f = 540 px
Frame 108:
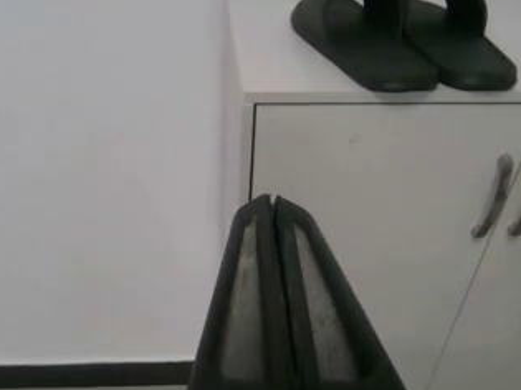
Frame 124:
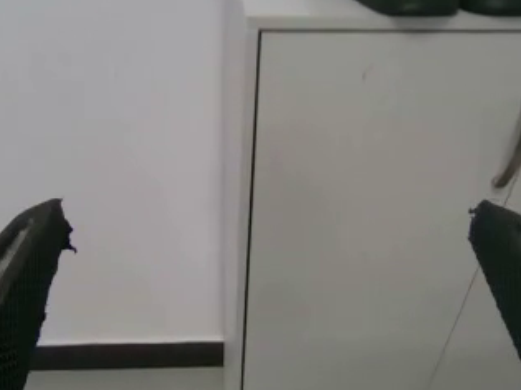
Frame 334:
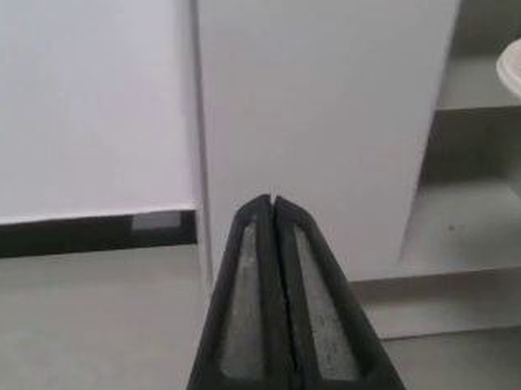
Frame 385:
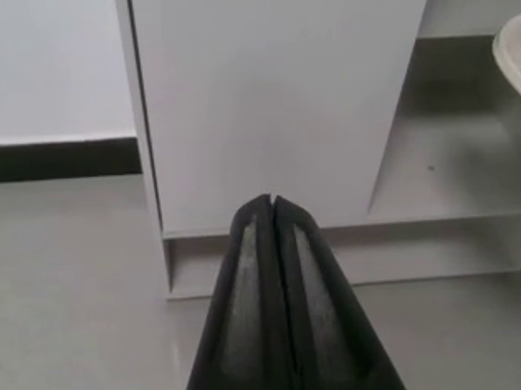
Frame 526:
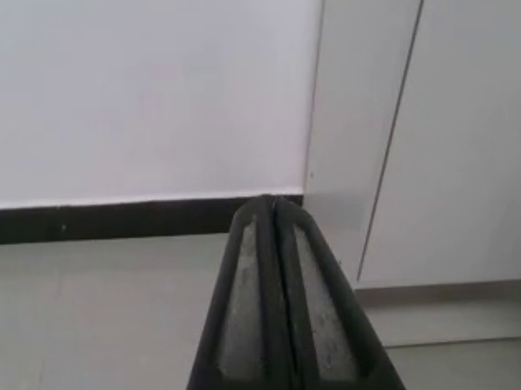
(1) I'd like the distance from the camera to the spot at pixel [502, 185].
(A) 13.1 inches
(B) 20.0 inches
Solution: (B)
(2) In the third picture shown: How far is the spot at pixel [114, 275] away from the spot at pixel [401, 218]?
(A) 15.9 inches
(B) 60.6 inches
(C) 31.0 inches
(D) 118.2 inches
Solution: (A)
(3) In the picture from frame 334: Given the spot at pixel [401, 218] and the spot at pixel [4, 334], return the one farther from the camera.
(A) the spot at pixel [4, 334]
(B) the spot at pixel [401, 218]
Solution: (A)
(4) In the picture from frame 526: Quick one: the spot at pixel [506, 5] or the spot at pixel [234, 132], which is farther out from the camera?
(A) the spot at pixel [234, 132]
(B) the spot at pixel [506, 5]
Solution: (A)
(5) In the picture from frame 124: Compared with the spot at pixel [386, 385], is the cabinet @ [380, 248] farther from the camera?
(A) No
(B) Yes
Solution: (A)
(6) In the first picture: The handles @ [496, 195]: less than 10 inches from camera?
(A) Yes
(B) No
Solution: (B)
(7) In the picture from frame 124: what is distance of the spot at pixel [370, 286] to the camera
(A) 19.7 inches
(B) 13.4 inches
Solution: (A)
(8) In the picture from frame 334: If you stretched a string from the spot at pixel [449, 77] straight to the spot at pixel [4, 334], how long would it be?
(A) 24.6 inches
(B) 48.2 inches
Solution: (A)
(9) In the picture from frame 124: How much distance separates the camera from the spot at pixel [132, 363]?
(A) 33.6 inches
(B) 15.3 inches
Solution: (A)
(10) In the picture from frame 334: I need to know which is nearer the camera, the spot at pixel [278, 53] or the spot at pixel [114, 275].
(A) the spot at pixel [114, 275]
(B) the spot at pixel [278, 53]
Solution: (B)
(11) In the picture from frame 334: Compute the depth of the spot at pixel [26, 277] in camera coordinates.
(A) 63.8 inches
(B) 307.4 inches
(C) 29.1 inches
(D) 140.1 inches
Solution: (C)
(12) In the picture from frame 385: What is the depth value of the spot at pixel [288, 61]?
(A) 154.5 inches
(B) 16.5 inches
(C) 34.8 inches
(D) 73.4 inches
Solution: (B)
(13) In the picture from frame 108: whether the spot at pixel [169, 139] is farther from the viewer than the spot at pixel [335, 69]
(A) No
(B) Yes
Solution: (B)
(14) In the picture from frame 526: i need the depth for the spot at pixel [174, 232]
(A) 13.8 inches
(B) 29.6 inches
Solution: (B)
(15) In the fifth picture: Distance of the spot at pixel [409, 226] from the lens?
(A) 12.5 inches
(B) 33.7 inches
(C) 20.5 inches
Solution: (C)
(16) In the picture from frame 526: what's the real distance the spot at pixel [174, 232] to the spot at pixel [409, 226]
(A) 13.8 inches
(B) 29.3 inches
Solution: (A)
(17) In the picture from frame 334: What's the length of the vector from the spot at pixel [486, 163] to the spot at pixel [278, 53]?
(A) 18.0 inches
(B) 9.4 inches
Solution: (A)
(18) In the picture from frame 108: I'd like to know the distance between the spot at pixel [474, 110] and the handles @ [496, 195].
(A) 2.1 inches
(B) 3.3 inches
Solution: (B)
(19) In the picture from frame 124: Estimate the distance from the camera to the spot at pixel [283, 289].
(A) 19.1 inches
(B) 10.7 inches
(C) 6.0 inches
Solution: (A)
